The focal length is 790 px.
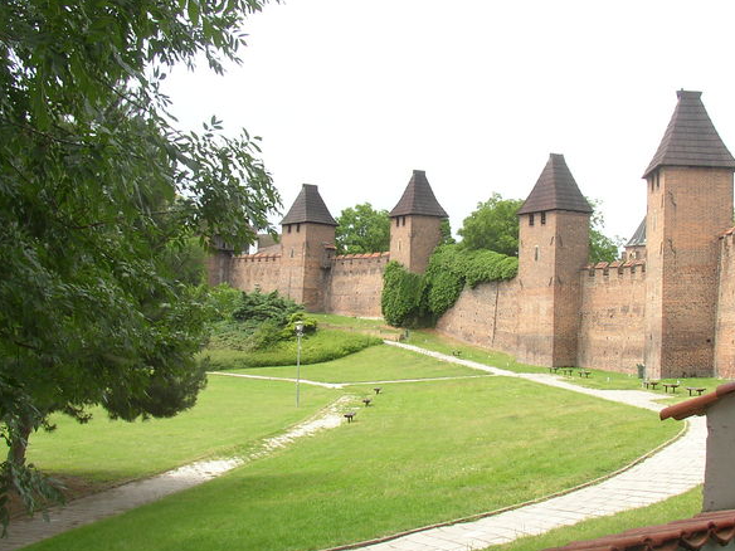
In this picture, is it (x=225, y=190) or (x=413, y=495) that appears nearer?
(x=225, y=190)

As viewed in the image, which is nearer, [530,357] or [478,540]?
[478,540]

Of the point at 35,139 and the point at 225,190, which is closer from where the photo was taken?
the point at 35,139

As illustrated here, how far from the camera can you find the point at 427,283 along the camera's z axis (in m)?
49.8

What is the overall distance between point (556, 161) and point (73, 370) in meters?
36.7

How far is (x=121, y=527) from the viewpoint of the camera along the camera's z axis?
12.7 m

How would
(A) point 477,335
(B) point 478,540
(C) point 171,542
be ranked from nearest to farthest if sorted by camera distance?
1. (B) point 478,540
2. (C) point 171,542
3. (A) point 477,335

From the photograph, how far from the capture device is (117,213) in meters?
5.66

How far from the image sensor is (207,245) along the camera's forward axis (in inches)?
276

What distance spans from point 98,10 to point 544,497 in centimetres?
924

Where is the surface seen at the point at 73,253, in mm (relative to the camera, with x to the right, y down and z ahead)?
(-2010, -150, 5586)

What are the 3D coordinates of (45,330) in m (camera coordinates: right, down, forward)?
(-2.22, 0.38, 5.65)

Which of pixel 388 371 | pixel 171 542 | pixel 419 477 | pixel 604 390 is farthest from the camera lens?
pixel 388 371

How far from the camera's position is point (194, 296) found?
31.8ft

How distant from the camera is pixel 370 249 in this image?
77519 millimetres

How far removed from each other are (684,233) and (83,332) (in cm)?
2638

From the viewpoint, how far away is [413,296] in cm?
4978

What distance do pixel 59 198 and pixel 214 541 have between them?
6.85 metres

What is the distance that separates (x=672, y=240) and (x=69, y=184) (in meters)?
26.7

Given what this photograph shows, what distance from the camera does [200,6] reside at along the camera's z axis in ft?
16.4

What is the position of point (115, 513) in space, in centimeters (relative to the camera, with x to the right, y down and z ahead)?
(-448, 425, 1442)

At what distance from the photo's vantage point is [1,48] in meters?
4.04

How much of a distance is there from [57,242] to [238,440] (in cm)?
1704
